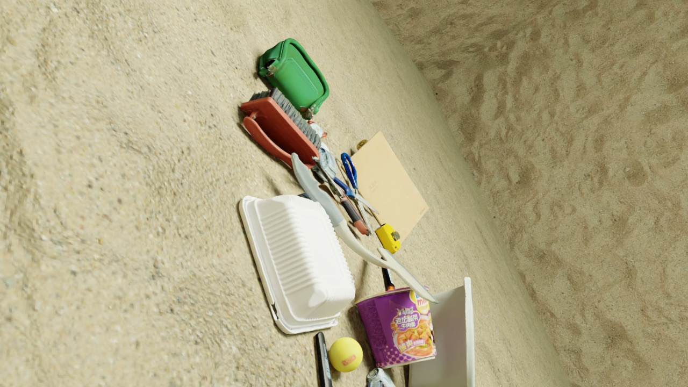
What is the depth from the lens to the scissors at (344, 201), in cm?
79.1
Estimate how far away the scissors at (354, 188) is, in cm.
93.6
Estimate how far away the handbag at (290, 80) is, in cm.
87.1
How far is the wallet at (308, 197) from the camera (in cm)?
74.9
